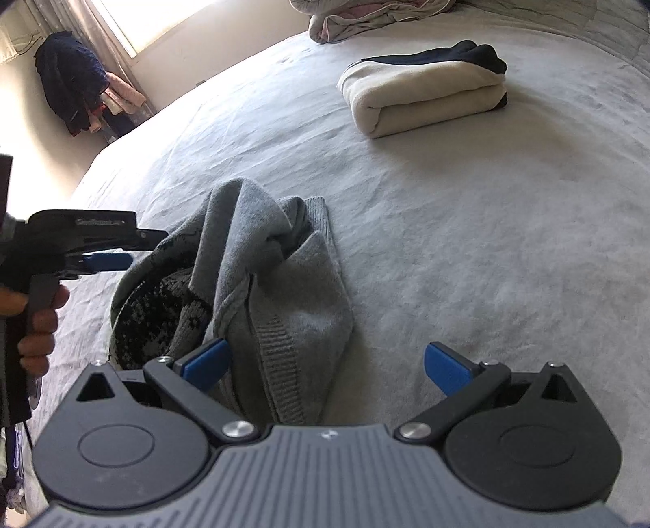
Weighing the surface at column 176, row 102 against the surface at column 87, row 297 for camera distance, the nearer is the surface at column 87, row 297.
In terms of distance to the camera, between the surface at column 472, row 178 and the surface at column 516, row 220 the larger belongs to the surface at column 472, row 178.
As far as I can tell, the surface at column 446, row 44 is 40.7 cm from the camera.
From the lens, the surface at column 327, row 340 is about 15.8 cm away.
In camera coordinates, the surface at column 455, row 247 has a depth of 19.1 cm.
